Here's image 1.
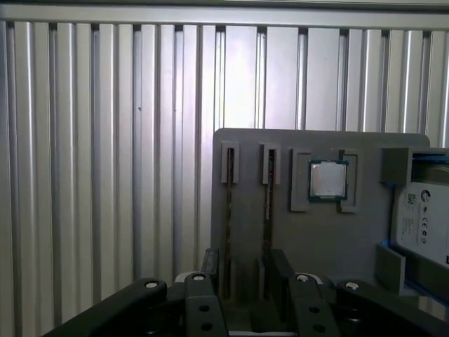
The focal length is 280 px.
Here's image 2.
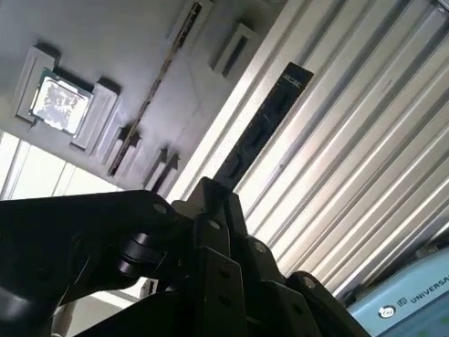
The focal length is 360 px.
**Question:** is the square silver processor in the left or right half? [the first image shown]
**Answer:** right

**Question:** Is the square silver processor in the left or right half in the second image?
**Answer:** left

